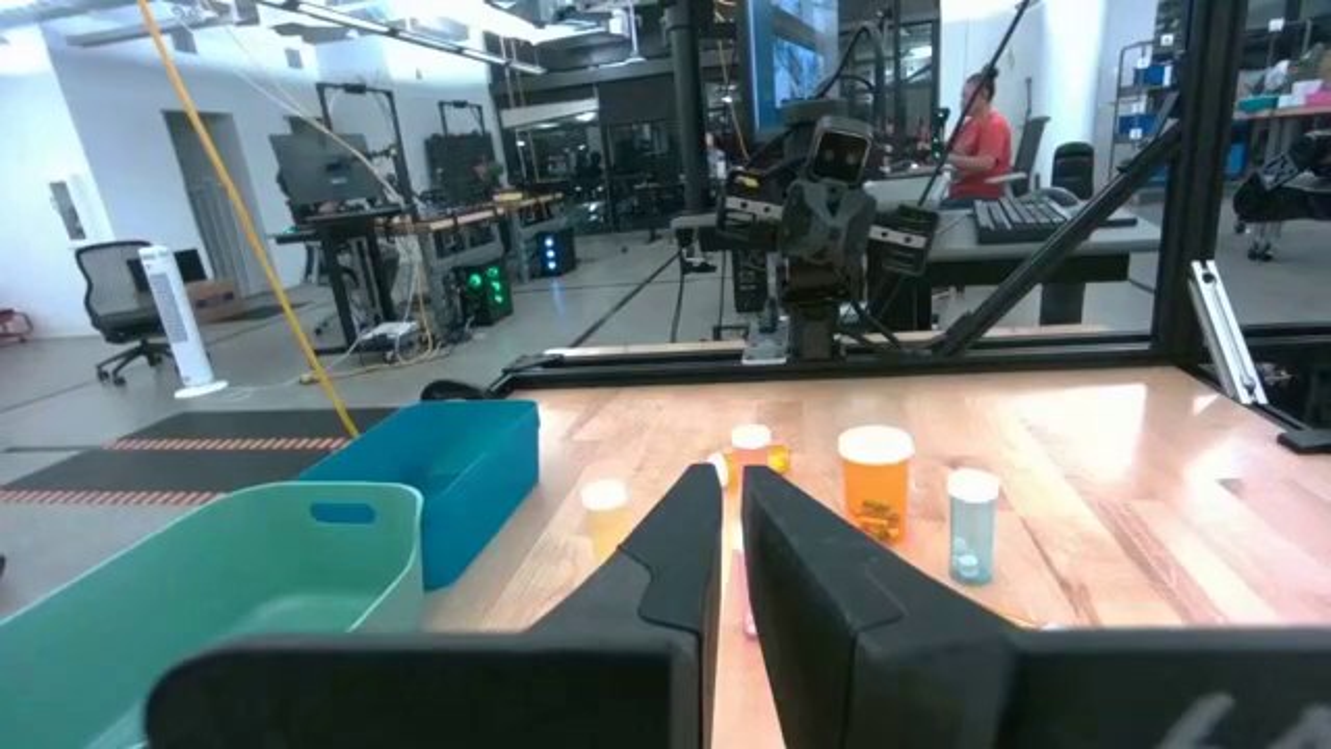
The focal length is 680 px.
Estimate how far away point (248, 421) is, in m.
3.469
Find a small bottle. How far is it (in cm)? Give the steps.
Position in the image: (972, 485)
Endpoints: (974, 471), (974, 583)
Size in pixels = 583 - 471 = 112 px
Actual size ~ 6.5 cm
Depth = focal length * actual size / size in pixels = 680 * 6.5 / 112 = 39.5 cm
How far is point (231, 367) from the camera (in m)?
4.538
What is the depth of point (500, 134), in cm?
540.3
